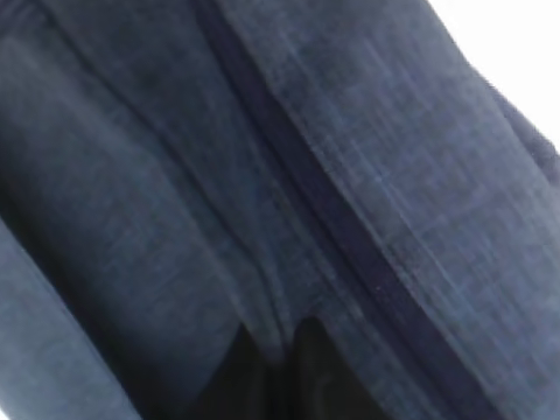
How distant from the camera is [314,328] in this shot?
11.0 cm

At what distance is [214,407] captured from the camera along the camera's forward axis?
83mm

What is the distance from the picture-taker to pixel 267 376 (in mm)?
93

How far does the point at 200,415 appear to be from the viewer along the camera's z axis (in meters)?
0.081

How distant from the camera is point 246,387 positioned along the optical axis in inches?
3.48
